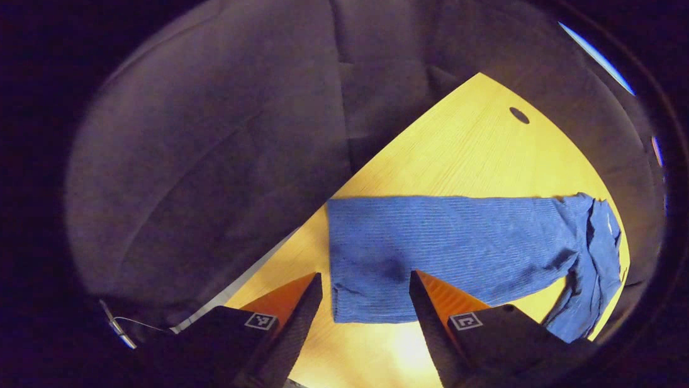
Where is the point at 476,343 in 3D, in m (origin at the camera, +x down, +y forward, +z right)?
(0.063, 0.042, 0.048)

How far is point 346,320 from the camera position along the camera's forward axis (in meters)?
0.141

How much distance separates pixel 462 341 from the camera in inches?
1.79

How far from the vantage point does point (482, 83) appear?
0.300 metres

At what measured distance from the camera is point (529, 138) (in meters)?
0.234

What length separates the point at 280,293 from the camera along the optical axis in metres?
0.106

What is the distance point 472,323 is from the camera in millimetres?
56

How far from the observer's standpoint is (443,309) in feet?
0.252

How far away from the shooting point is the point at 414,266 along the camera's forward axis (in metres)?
0.164

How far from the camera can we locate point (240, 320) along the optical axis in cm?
6.5
